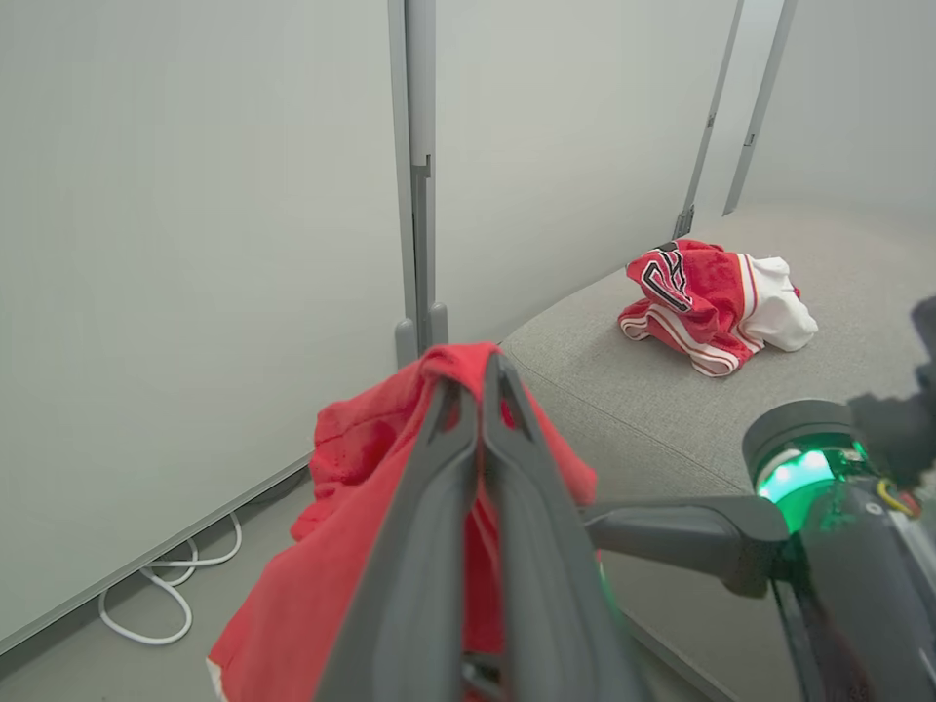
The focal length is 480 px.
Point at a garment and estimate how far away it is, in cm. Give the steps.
Pixel: (722, 308)
Edge pixels: (706, 375), (731, 252)
Apparent size = √((731 - 706)² + (375 - 252)²) = 126 px
Physical size ≈ 13.1 cm
Depth = focal length × physical size / apparent size = 480 × 13.1 / 126 = 49.9 cm
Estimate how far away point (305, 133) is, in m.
0.565
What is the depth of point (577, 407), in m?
0.507
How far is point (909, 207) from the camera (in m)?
1.132
